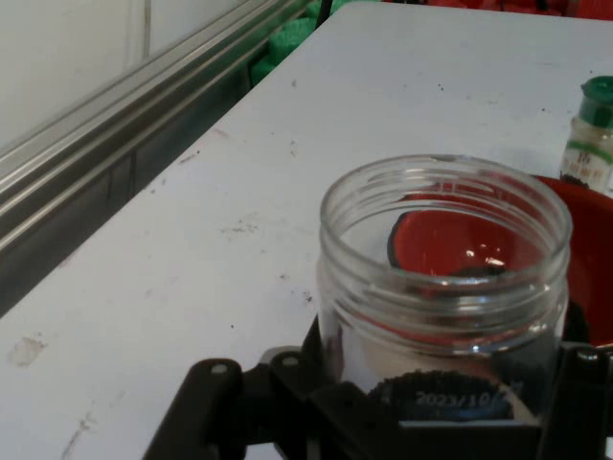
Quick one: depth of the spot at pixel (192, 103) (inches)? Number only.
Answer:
31.1
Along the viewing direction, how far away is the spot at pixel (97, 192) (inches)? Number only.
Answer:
29.2
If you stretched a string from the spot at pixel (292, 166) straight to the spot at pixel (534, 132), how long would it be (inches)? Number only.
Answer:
9.1
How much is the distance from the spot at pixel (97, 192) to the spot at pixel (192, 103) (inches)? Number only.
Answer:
6.9
